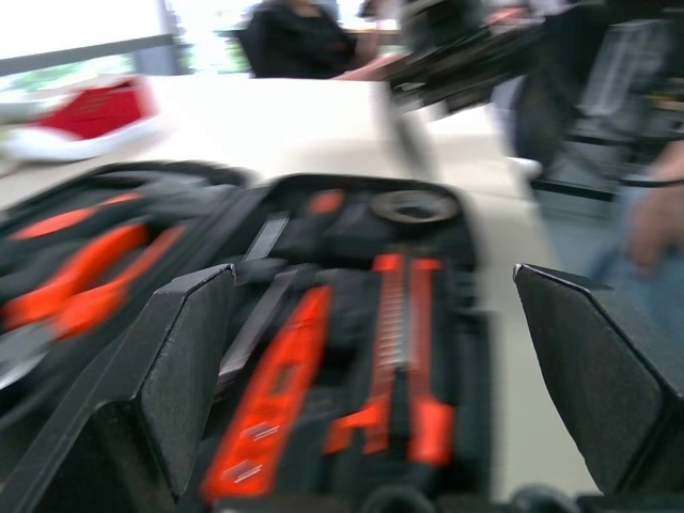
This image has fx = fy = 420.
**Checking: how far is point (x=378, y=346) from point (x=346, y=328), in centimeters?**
around 1.7 centimeters

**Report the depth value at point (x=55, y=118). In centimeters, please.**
around 42.3 centimeters

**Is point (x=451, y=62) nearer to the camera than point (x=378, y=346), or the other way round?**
point (x=378, y=346)

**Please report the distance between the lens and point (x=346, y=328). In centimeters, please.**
around 18.5 centimeters

